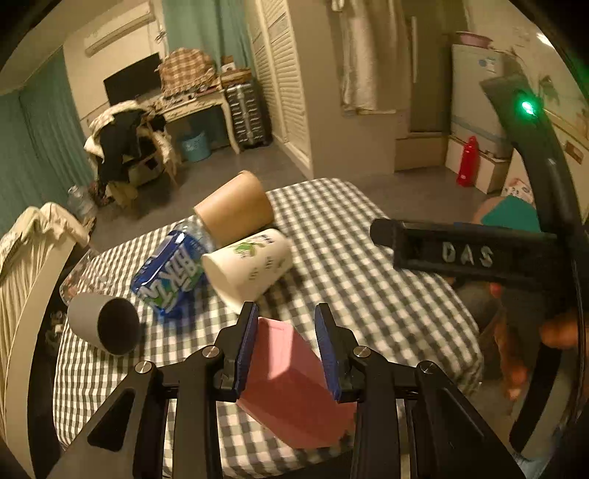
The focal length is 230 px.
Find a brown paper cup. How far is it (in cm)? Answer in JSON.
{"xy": [232, 214], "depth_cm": 27.7}
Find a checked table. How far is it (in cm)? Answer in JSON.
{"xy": [368, 287], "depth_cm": 23.4}
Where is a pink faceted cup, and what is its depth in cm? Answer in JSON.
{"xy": [295, 387], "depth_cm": 8.6}
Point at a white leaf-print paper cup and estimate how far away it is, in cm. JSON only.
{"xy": [250, 265], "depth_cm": 21.0}
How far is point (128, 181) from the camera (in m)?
1.389
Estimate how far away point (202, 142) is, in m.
2.117
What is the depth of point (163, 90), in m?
1.635
